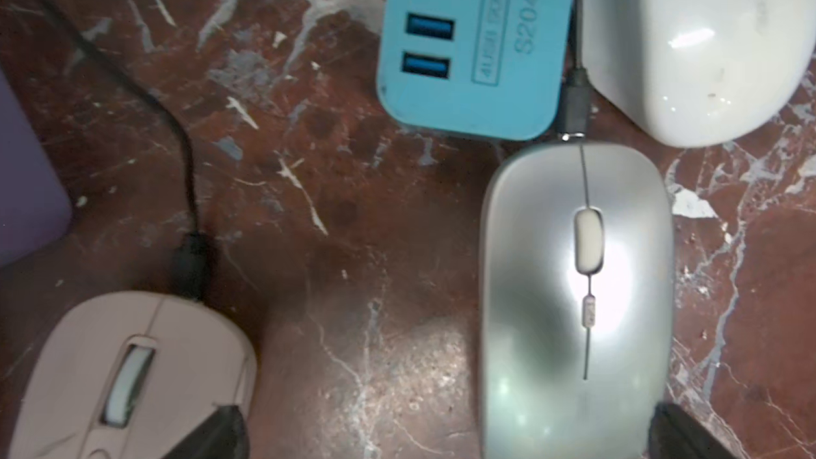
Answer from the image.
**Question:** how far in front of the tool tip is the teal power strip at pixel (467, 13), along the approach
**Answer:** 0.06 m.

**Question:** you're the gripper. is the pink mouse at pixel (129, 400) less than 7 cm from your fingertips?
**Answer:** No.

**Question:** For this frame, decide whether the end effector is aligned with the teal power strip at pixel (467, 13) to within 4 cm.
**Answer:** No.

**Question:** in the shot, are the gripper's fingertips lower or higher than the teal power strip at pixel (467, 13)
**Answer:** Lower.

